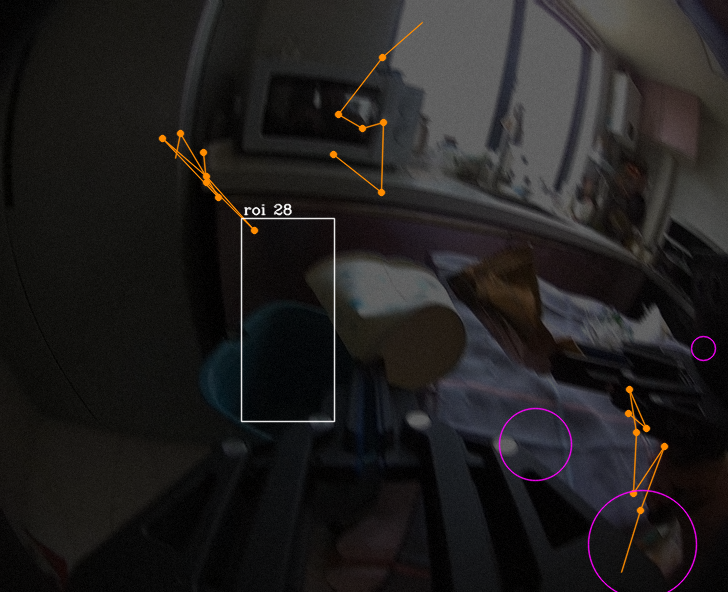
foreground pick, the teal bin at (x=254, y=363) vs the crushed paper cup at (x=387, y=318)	the crushed paper cup
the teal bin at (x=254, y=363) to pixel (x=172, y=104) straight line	0.39 m
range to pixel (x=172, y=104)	0.25 m
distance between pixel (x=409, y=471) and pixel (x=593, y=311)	0.52 m
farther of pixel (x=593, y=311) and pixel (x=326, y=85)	pixel (x=326, y=85)
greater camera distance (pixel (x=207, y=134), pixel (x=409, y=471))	pixel (x=207, y=134)
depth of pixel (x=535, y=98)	1.11 m
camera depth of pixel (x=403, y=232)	0.59 m
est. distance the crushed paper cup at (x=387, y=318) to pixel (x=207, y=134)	0.54 m
